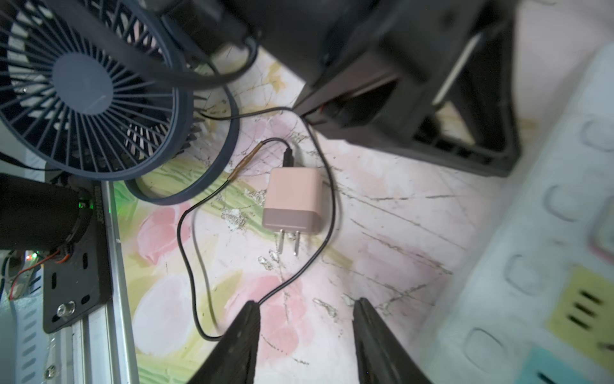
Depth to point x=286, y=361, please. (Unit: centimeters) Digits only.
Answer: 15.1
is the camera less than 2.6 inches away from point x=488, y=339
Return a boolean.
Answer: False
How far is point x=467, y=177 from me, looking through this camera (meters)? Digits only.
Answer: 0.154
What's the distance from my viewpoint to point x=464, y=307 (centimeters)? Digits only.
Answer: 11.4
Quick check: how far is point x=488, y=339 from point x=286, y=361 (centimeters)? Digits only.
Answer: 12.2
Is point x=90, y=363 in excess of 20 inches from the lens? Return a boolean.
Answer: False
